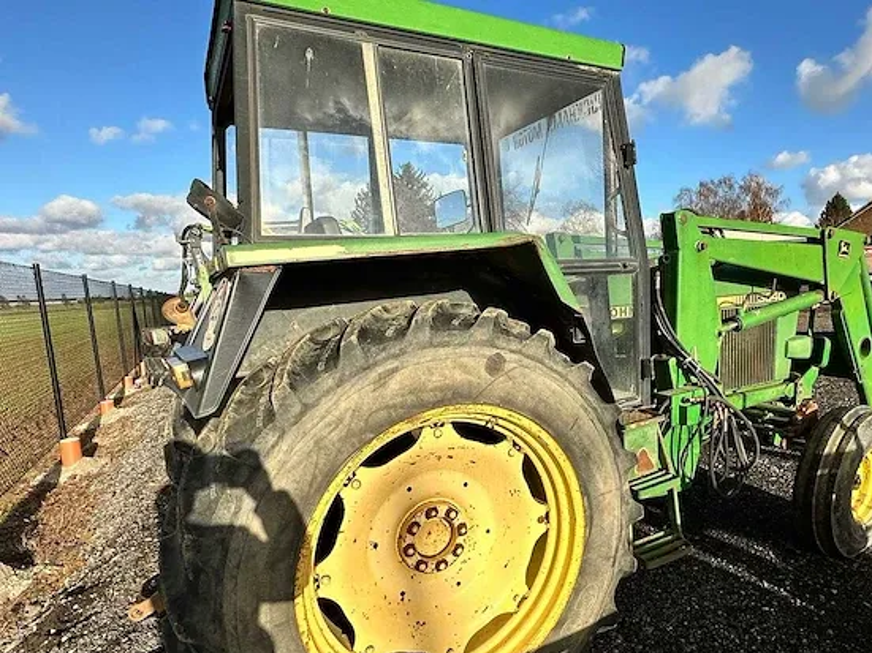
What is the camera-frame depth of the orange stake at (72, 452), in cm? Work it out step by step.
Opposite edges: (70, 436), (70, 468)
Physical size across the view ≈ 29.2 cm
Apparent size = 468 - 436 = 32 px
Focal length ≈ 670 px
Depth = focal length * physical size / apparent size = 670 * 29.2 / 32 = 611.4 cm
